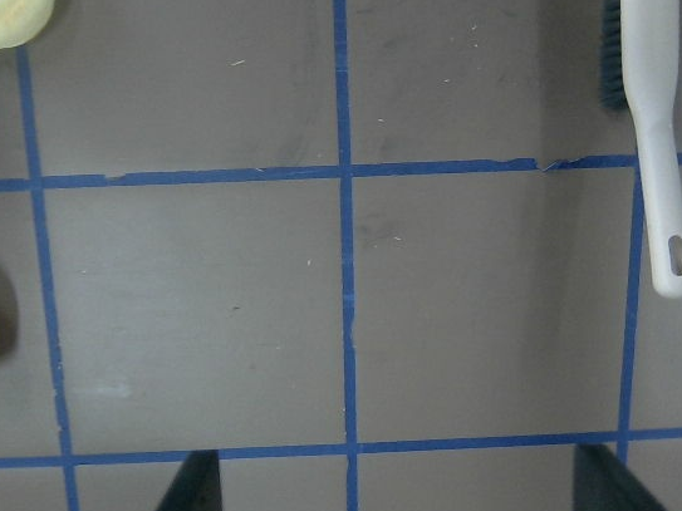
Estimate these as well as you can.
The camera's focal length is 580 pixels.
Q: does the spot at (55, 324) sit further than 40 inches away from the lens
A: no
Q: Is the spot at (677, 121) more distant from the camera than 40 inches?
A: no
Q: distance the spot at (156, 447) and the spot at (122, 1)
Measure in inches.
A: 14.4 inches
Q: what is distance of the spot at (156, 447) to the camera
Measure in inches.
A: 20.0 inches
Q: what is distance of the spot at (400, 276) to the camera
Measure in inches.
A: 18.9 inches
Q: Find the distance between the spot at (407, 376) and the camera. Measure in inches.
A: 19.6 inches
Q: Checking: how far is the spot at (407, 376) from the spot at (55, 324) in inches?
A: 11.7 inches
